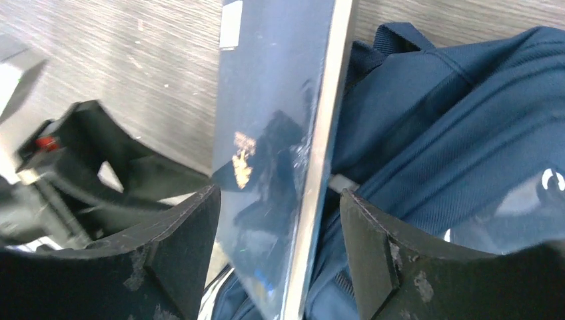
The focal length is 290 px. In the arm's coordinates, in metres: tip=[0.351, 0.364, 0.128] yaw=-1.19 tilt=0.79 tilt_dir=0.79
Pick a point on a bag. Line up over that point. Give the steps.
Bag: at (452, 116)
Going straight down, the gripper lands at: (328, 160)
Gap right in the image: about 0.080 m
Gap up in the image: about 0.040 m
Image right, in the arm's axes = (cos(yaw), sin(yaw)) = (cos(-1.19), sin(-1.19)) = (0.372, -0.928)
Image up, in the arm's axes = (-sin(yaw), cos(yaw)) = (0.928, 0.372)
Move = gap right * image right + gap up * image up = 0.080 * (0.372, -0.928) + 0.040 * (0.928, 0.372) = (0.067, -0.059) m
New position = tip + move = (0.351, 0.364) + (0.067, -0.059) = (0.418, 0.305) m
Length of the move = sqrt(0.067^2 + (-0.059)^2) = 0.089 m
Lined up before moving (within 0.02 m)? 0.089 >= 0.02, so no
